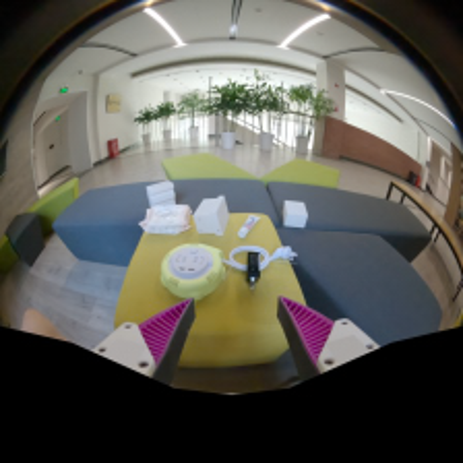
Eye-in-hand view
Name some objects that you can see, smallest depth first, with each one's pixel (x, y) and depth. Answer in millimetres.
1. wooden table: [234, 325]; 306 mm
2. white cable: [286, 253]; 438 mm
3. white box: [211, 215]; 484 mm
4. dark blue sofa: [356, 253]; 520 mm
5. white tube: [251, 220]; 553 mm
6. white box: [294, 213]; 619 mm
7. green sofa: [205, 164]; 1303 mm
8. potted plant: [259, 94]; 3052 mm
9. potted plant: [230, 100]; 3088 mm
10. potted plant: [311, 104]; 3181 mm
11. potted plant: [275, 104]; 3227 mm
12. red fire extinguisher box: [112, 145]; 3743 mm
13. potted plant: [145, 116]; 4571 mm
14. potted plant: [191, 104]; 4573 mm
15. potted plant: [166, 110]; 4586 mm

